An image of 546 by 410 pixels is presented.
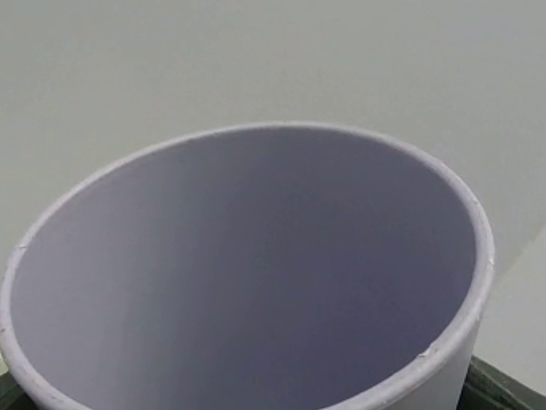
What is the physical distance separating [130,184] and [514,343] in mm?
338

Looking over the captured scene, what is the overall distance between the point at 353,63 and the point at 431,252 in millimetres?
189

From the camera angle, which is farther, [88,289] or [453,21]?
[453,21]

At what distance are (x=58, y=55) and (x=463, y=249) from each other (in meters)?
0.19

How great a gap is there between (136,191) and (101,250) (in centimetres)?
1.5

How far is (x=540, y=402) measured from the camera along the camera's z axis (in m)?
0.10

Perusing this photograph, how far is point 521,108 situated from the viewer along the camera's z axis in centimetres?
35.7

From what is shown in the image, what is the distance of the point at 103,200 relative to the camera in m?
0.13

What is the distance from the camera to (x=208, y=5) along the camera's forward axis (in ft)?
0.86

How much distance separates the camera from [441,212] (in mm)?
120

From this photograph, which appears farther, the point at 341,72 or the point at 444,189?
the point at 341,72

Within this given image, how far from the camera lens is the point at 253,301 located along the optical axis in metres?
0.16

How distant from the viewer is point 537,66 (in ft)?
1.14

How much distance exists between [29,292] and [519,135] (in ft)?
1.05

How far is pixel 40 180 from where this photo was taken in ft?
0.87

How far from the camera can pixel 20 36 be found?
23.8 cm

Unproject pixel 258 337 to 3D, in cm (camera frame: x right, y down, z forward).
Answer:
(-0.4, 3.5, 16.3)

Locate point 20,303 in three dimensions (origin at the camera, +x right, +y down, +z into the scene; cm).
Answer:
(-4.4, 1.7, 10.6)

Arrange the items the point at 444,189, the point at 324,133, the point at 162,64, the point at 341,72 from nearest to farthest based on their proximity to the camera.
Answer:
the point at 444,189 < the point at 324,133 < the point at 162,64 < the point at 341,72

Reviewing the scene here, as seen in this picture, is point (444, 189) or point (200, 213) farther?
point (200, 213)

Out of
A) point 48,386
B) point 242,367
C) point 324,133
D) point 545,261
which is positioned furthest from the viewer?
point 545,261

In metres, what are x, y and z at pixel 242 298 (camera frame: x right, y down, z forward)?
(-0.008, 0.024, 0.159)
